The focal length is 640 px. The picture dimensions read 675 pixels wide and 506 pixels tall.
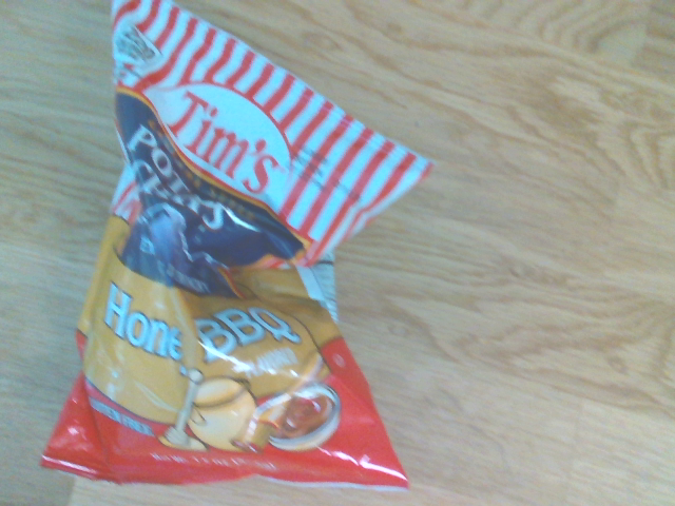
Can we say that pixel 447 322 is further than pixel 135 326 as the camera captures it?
Yes

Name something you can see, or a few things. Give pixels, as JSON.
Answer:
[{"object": "chip bag", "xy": [228, 284]}]

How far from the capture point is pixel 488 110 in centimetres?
28.8

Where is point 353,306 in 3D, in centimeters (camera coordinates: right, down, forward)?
(0.6, 2.5, 27.1)

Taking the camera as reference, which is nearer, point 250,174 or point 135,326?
point 135,326

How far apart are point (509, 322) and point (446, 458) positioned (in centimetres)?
6.4

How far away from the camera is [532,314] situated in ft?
0.93

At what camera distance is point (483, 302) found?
0.28 m

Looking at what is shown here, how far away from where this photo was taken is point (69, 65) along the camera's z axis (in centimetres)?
26.7

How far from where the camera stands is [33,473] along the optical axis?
253 mm

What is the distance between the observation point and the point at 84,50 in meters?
0.27

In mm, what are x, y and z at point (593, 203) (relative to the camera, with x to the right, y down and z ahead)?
(115, -19, 290)

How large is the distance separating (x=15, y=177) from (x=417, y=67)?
17.5 centimetres

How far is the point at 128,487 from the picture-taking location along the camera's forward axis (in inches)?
10.11

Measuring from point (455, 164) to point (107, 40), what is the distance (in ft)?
0.52

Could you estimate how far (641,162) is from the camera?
0.29 metres

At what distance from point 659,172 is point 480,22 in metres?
0.11

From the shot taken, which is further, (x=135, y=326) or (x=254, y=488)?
(x=254, y=488)
